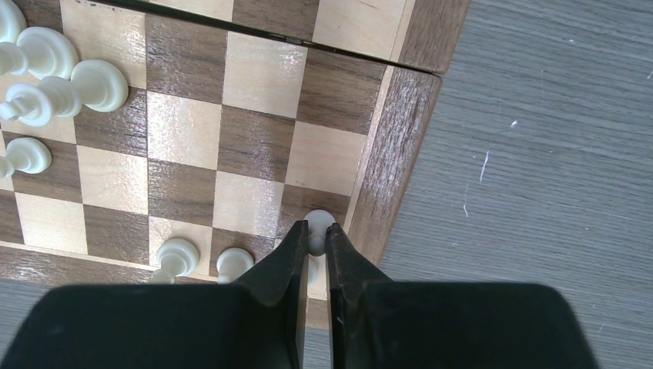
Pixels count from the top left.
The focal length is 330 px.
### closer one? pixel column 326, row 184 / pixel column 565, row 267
pixel column 326, row 184

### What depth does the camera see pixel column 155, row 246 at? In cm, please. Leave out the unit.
16.5

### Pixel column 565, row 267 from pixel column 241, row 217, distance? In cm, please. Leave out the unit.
19.3

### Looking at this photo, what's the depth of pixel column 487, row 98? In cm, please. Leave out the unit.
15.9

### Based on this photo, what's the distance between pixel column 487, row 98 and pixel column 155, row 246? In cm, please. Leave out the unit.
17.8

